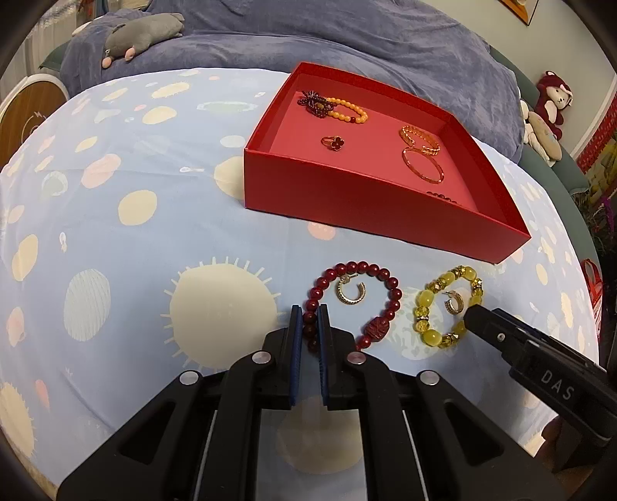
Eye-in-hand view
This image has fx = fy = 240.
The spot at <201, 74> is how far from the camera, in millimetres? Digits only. 289
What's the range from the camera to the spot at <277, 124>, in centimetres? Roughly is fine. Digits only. 20
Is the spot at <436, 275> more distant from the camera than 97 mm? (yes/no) Yes.
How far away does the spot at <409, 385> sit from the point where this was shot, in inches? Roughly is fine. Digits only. 3
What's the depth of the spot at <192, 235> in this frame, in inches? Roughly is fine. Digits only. 5
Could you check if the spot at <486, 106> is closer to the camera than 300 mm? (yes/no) No.
